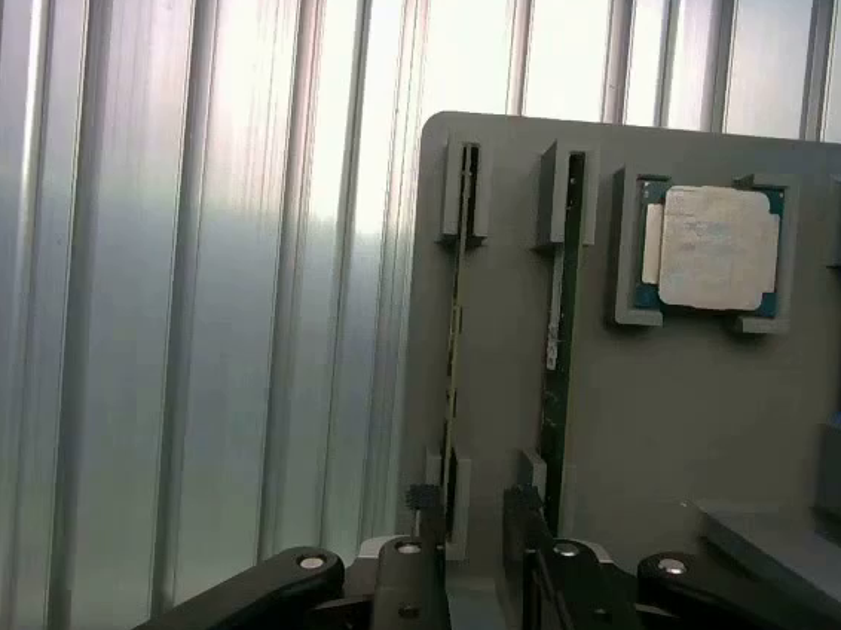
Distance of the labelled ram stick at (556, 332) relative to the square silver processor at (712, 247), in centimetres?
The labelled ram stick at (556, 332) lies at a distance from the square silver processor at (712, 247) of about 6.3cm.
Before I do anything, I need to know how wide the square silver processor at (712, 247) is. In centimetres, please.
For the square silver processor at (712, 247), the width is 4.3cm.
